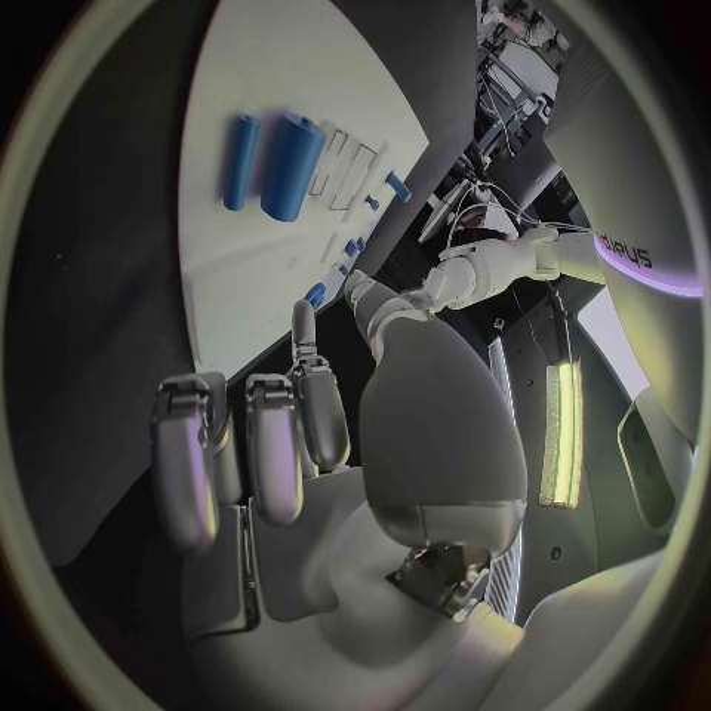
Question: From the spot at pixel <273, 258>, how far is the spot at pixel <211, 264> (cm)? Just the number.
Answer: 8.1

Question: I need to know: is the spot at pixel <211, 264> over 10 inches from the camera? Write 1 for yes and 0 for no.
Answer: 0

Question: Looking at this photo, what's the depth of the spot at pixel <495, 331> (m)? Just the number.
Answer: 3.080

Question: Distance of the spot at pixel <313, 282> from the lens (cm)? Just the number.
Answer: 35.4

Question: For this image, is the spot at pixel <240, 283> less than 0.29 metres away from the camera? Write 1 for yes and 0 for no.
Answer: 1

